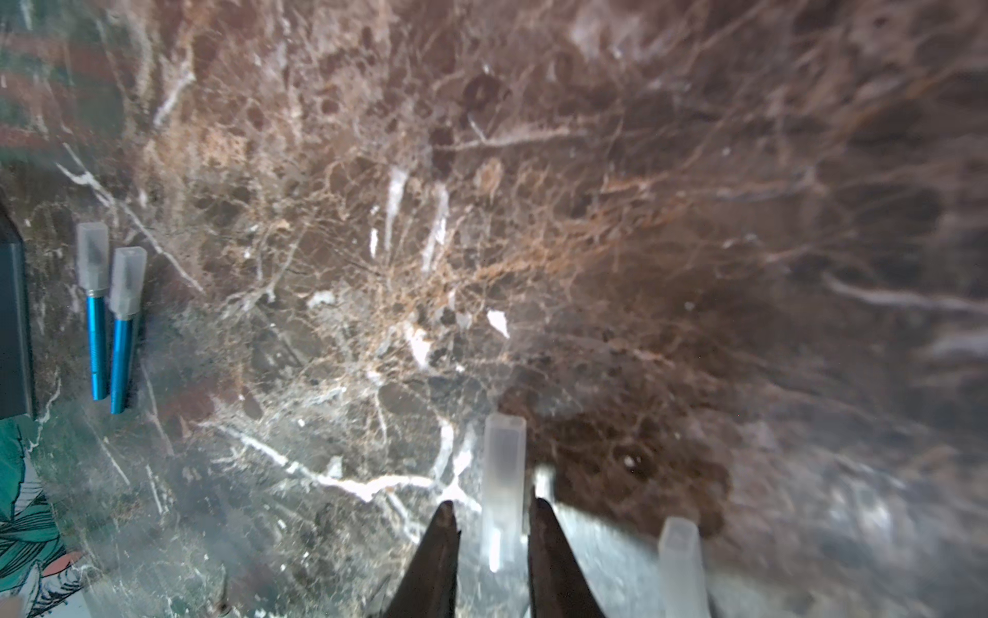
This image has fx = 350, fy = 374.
Are the gripper fingertips closer than 3.9 in to the protective cap at column 131, row 256?
=> no
